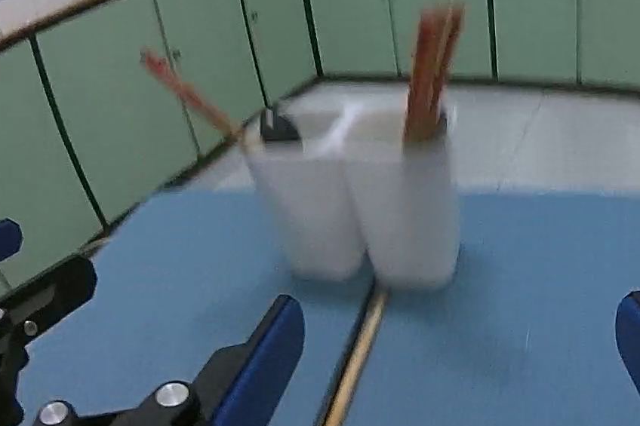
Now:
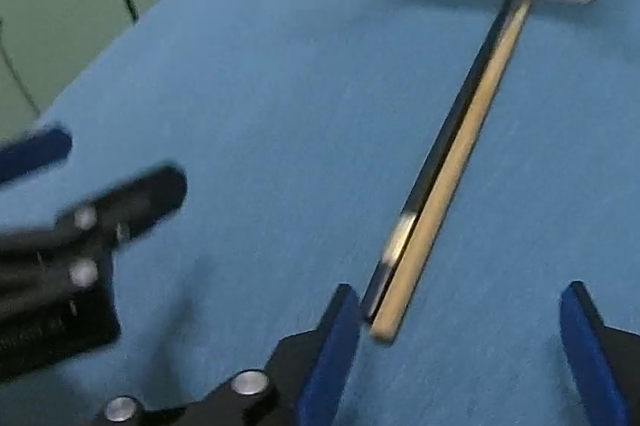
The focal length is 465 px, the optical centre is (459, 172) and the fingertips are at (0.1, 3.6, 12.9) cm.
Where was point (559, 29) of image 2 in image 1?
[410, 327]
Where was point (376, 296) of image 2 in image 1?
out of view
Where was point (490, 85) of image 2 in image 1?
[342, 403]
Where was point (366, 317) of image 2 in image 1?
out of view
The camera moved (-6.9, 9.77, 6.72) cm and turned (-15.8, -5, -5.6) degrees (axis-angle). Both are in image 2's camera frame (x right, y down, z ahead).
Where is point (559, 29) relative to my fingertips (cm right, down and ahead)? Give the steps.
In image 1: (410, 327)
Lens distortion: too large to triangulate
Depth by eye ≈ 25.3 cm
Right of the camera ≈ 5.7 cm
Down from the camera ≈ -8.2 cm
Offset = (right, down, depth) − fingertips = (5.7, -8.2, 25.3) − (0.1, 3.6, 12.9) = (5.6, -11.8, 12.4) cm
Between the fingers? no
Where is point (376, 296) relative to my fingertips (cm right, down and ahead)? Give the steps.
In image 1: out of view, so can't triangulate
Depth by eye ≈ 13.9 cm
Right of the camera ≈ -2.6 cm
Down from the camera ≈ 3.9 cm
Offset = (right, down, depth) − fingertips = (-2.6, 3.9, 13.9) − (0.1, 3.6, 12.9) = (-2.7, 0.3, 1.0) cm
Between the fingers? maybe
